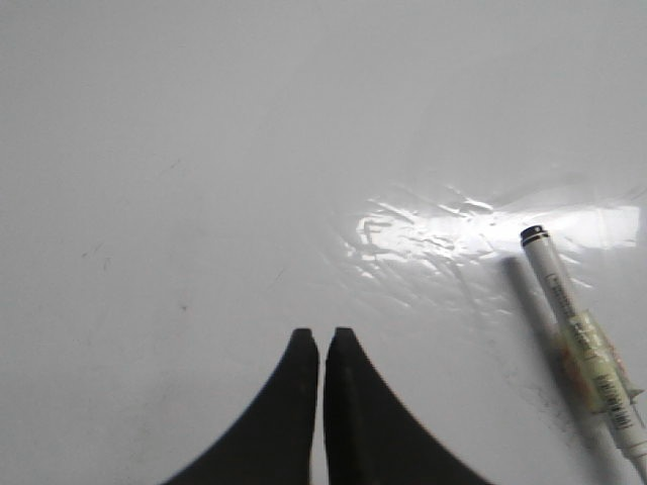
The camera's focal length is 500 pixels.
| further back: the surface at (264, 54) or the uncapped marker @ (581, 349) | surface at (264, 54) |
| lens-to-surface at (47, 429) distance (inches) | 9.3 |
| measured depth of the surface at (299, 448) (inches) | 2.7 |
| the surface at (203, 85) vs the surface at (479, 277) farther | surface at (203, 85) |
| the uncapped marker @ (581, 349) distance from the surface at (264, 54) (inches) | 10.4 |
| the surface at (36, 30) range from camera (inches) | 13.7 |
| depth at the surface at (85, 41) (inches) | 13.6 |
| Euclidean distance the surface at (36, 30) to the surface at (479, 277) (inches) | 13.2 |
